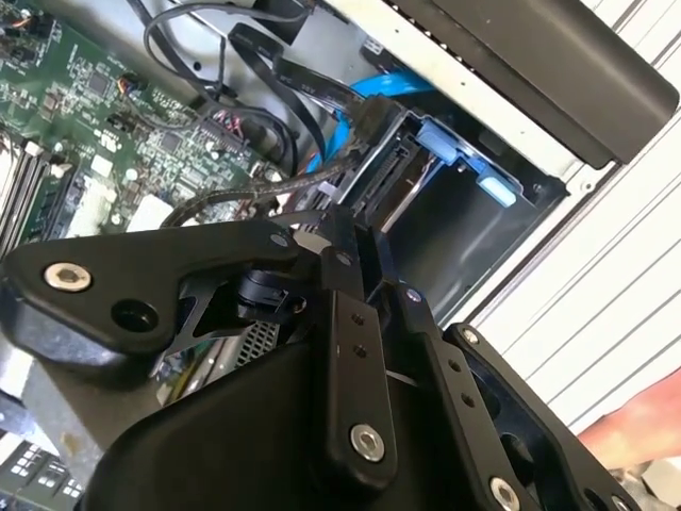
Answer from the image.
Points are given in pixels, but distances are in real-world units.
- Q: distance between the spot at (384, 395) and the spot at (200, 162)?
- 27.4 cm.
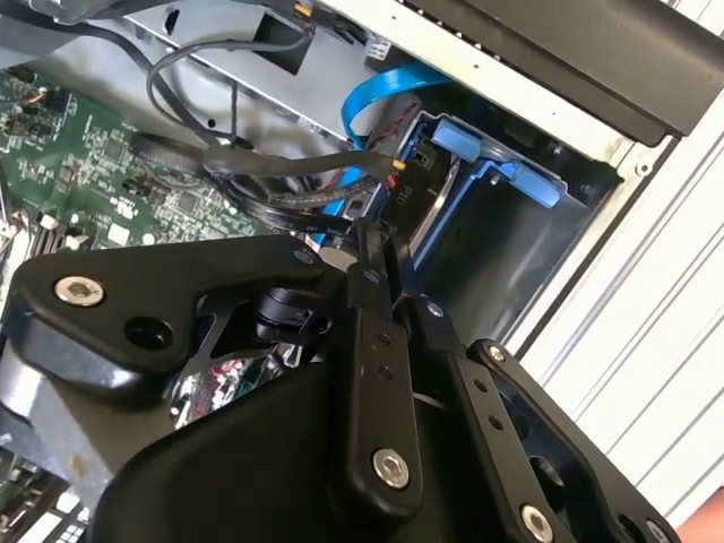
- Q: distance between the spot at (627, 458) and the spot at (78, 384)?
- 40.0 cm.
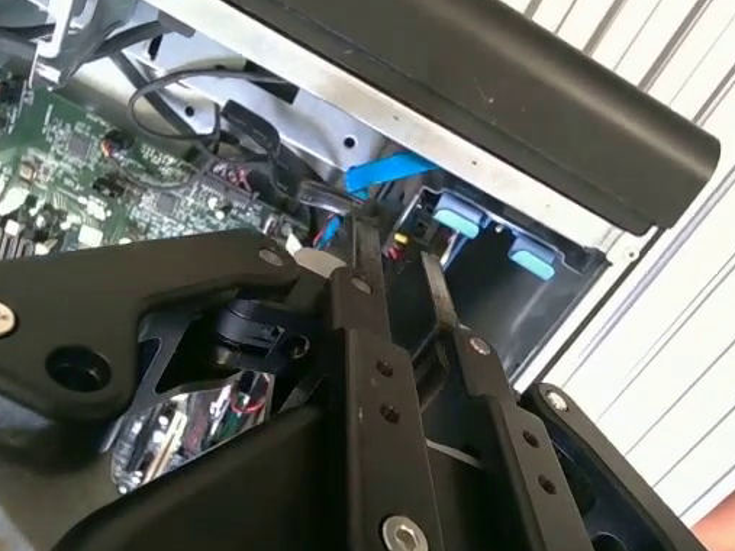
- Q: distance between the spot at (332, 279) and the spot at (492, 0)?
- 10.2 cm.
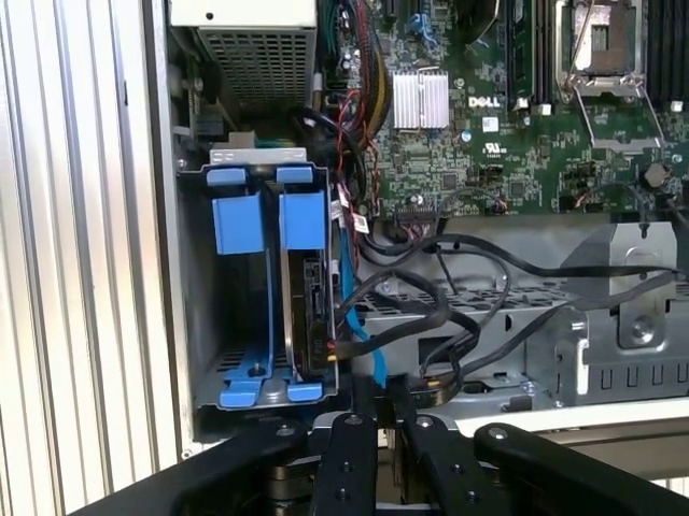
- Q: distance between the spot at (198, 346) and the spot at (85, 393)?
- 17.6 cm.
